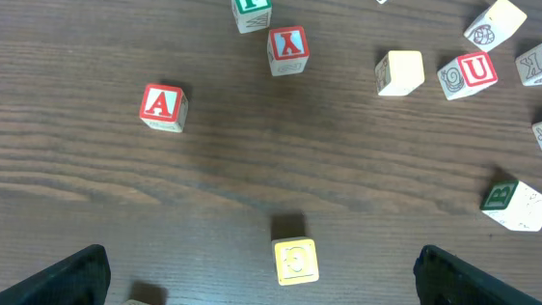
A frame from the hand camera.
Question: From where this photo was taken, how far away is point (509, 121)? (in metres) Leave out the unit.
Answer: 0.303

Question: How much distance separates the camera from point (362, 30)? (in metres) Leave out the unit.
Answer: 0.310

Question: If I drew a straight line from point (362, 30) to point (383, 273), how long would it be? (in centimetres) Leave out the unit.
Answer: 22.6

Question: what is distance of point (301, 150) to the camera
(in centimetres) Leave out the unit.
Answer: 28.0

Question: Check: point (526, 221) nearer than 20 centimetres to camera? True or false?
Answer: False.

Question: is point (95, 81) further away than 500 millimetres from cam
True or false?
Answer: False.

